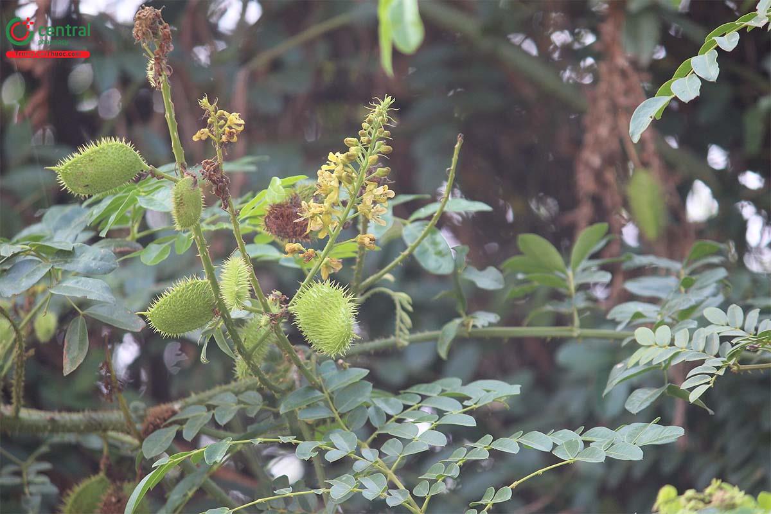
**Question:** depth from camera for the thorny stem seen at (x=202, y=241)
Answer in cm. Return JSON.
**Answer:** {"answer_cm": 72.7}

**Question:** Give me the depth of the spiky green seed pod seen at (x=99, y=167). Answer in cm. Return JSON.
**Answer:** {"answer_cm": 76.2}

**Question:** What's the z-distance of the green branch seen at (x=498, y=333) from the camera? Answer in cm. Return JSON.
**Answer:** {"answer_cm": 92.3}

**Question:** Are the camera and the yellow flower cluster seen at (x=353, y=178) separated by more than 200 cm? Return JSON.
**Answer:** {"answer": false}

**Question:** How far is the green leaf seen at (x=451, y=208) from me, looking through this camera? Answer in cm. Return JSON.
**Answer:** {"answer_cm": 90.0}

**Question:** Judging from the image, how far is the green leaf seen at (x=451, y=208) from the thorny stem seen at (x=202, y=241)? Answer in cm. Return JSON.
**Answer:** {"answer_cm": 24.4}

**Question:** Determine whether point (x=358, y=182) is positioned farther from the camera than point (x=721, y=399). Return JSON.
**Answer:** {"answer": false}

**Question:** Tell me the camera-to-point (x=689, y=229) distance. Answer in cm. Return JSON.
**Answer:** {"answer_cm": 137.0}

